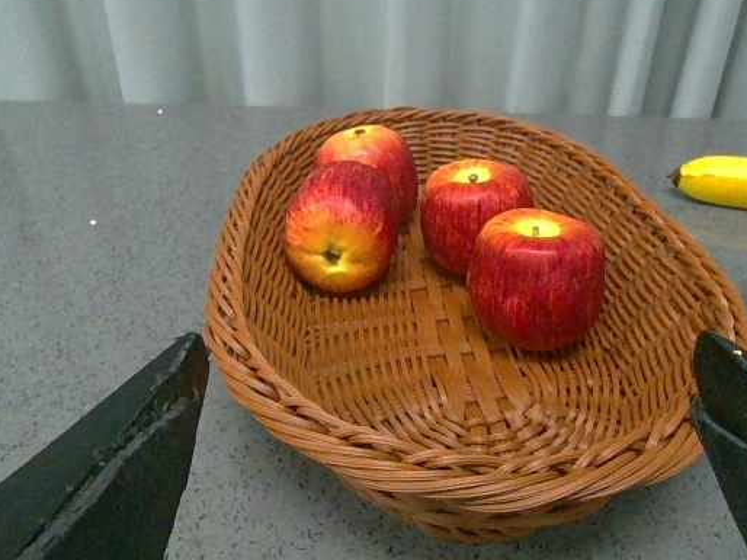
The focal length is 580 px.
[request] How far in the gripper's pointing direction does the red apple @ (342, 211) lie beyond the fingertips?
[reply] approximately 19.4 cm
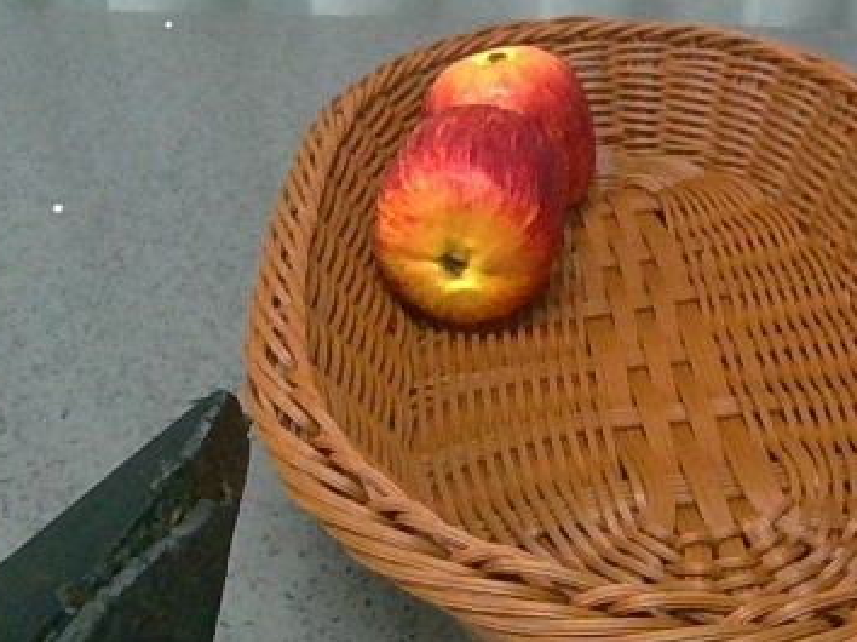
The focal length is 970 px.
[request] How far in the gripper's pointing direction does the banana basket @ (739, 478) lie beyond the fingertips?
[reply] approximately 12.9 cm
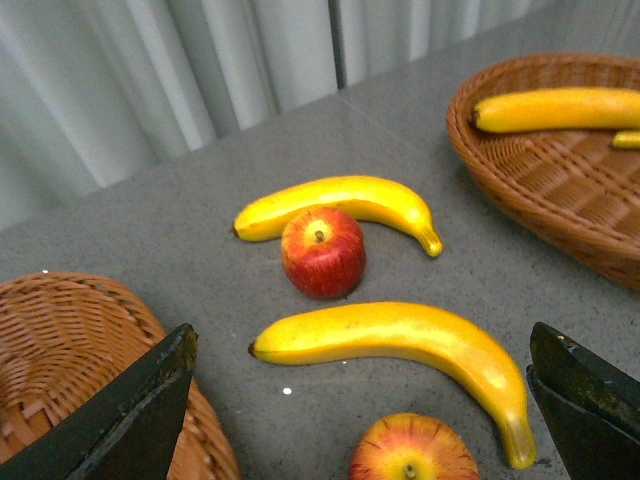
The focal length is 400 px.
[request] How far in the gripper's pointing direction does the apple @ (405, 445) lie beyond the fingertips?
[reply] approximately 4.3 cm
